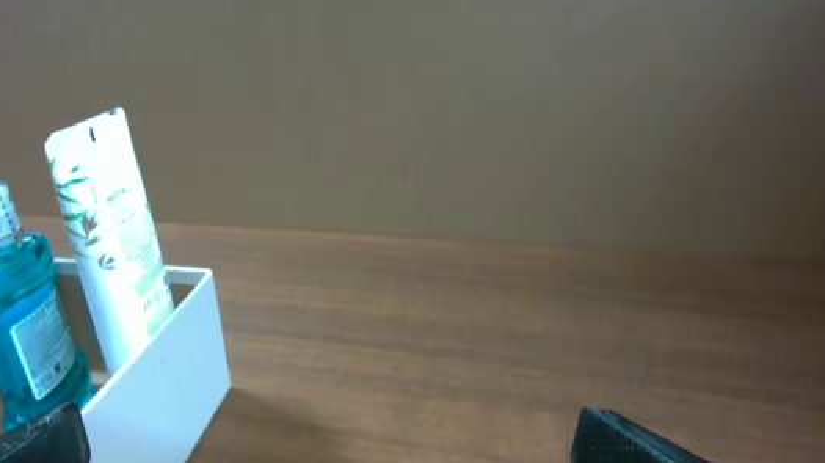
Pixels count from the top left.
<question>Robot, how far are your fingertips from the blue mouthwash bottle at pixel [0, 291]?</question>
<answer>0.274 metres</answer>
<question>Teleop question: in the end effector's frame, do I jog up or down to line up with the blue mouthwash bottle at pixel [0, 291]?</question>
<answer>down</answer>
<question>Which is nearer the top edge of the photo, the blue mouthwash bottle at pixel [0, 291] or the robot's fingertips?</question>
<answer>the blue mouthwash bottle at pixel [0, 291]</answer>
